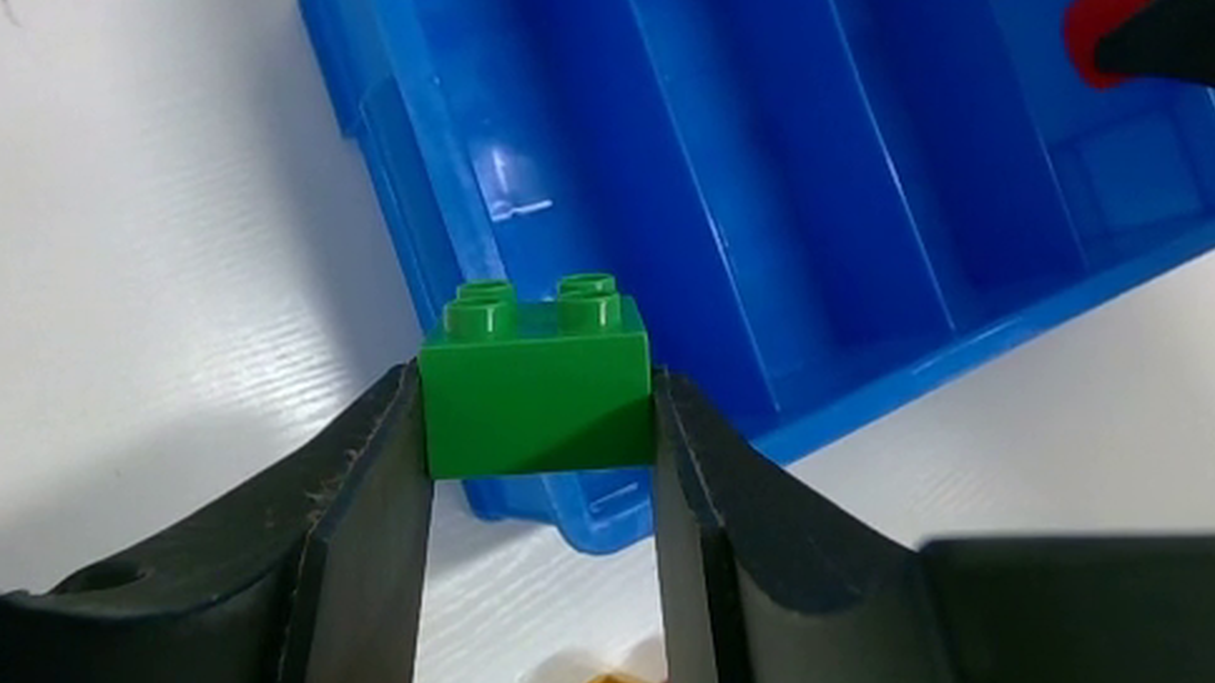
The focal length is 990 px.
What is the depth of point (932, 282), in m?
0.345
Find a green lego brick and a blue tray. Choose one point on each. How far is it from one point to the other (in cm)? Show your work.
Green lego brick: at (535, 387), depth ≈ 13.8 cm
Blue tray: at (719, 56), depth ≈ 39.6 cm
Offset across the image ≈ 11.9 cm
Depth offset = 39.6 − 13.8 = 25.8 cm
Distance = √(offset across the image² + depth offset²) = √(11.9² + 25.8²) = 28.4 cm
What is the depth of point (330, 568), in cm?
8.6
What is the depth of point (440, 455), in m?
0.139
